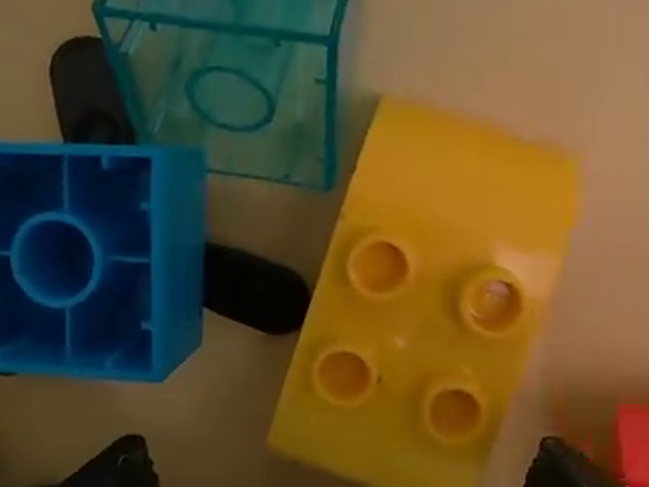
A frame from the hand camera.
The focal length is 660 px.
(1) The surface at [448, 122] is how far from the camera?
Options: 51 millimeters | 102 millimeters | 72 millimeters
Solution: 102 millimeters
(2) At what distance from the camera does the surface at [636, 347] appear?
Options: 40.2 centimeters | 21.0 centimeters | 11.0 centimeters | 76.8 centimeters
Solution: 11.0 centimeters
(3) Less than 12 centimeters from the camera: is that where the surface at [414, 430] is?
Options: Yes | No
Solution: Yes
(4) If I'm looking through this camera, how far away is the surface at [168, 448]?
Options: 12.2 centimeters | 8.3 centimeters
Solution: 12.2 centimeters
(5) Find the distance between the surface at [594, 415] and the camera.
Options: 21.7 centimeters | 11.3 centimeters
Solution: 11.3 centimeters
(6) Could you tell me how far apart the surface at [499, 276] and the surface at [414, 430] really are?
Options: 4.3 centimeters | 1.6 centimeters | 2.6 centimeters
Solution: 2.6 centimeters
